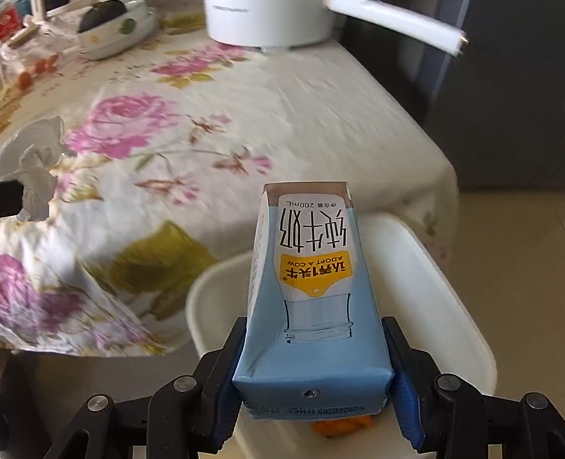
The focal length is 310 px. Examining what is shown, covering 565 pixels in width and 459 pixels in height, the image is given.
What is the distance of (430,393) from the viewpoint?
0.218 feet

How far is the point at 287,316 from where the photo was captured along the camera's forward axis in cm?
9.6

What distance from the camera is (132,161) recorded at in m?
0.274

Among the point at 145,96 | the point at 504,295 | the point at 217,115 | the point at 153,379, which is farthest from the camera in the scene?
the point at 504,295

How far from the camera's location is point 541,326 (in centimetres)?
45.4

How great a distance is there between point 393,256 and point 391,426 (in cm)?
22.9

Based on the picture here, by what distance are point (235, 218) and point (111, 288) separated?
134 mm

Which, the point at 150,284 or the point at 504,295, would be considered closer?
the point at 150,284

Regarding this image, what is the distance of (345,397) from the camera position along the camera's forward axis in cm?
8.2

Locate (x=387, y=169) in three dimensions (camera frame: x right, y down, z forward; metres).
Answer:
(0.094, -0.055, 0.264)

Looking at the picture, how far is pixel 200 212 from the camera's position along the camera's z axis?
23.4 centimetres

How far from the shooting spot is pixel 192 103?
13.03 inches

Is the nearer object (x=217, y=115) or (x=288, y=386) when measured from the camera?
(x=288, y=386)

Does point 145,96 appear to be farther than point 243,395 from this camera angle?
Yes

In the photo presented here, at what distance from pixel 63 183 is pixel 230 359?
0.968 ft

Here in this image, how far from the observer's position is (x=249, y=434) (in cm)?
19.5

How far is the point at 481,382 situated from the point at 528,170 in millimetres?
618

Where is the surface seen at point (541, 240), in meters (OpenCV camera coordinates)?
(0.637, 0.019, 0.569)

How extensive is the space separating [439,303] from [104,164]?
0.358 metres

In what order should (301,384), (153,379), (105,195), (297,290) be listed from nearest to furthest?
1. (301,384)
2. (297,290)
3. (105,195)
4. (153,379)

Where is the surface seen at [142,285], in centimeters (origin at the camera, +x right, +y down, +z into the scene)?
(-12.9, 4.9, 26.0)

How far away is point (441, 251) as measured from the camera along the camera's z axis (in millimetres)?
346

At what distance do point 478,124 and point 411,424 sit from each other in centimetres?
55.5
